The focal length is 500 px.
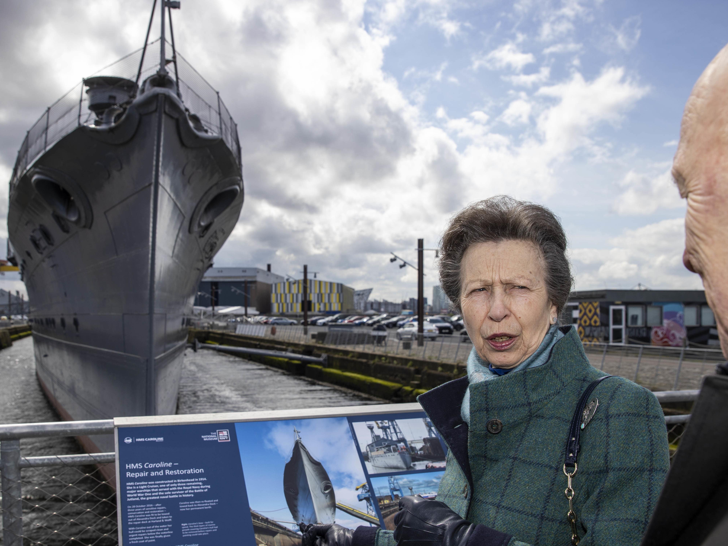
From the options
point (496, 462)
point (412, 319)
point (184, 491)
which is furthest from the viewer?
point (412, 319)

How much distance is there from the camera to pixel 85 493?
2583mm

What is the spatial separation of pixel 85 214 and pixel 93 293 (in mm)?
1527

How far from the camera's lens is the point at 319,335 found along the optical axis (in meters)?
27.8

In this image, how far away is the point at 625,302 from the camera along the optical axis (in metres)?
18.5

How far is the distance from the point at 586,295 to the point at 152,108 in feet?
58.1

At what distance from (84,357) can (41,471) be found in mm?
2169

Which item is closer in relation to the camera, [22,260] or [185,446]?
[185,446]

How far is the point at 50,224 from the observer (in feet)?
33.9

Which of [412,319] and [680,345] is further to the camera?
[412,319]

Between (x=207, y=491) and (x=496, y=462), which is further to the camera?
(x=207, y=491)

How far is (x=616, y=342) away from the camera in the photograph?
18.2 m

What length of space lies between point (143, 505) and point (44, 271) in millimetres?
12404

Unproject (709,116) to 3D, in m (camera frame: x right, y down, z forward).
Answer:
(0.49, -0.22, 0.68)

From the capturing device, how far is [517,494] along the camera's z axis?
1.28 meters

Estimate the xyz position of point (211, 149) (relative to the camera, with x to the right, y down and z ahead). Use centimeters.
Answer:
(-279, -227, 918)

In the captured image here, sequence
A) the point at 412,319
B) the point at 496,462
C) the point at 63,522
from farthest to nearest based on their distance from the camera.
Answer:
1. the point at 412,319
2. the point at 63,522
3. the point at 496,462

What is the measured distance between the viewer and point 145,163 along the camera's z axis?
8083 mm

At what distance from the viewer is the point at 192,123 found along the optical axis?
873cm

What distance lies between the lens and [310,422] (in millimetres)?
2249

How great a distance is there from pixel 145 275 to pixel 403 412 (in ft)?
22.6

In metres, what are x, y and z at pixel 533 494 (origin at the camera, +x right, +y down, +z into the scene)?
(0.43, 0.57, 1.26)

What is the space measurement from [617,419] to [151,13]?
11.4 meters
